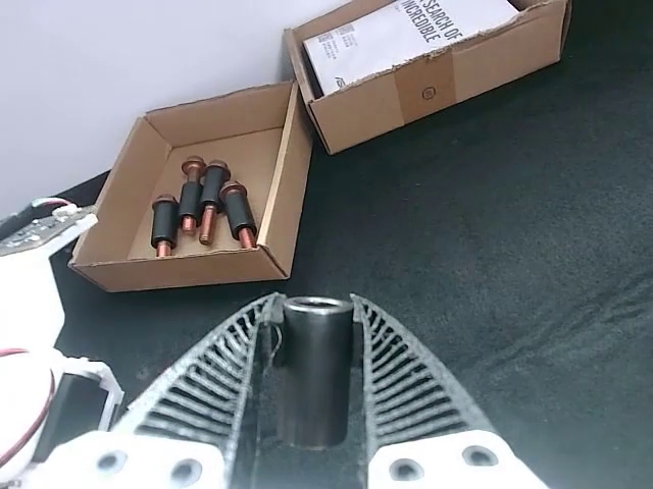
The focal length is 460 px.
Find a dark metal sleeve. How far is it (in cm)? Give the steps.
Location: (317, 386)
Edge pixels: (281, 370), (350, 375)
Span in the image = √((350 - 281)² + (375 - 370)²) = 69 px
True span ≈ 1.9 cm
Depth = focal length · true span / span in the image = 460 · 1.9 / 69 = 12.7 cm
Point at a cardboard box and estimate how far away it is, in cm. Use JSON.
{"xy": [290, 154], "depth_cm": 32.6}
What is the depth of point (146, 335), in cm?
33.3
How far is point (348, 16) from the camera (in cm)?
39.8
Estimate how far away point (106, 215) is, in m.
0.353
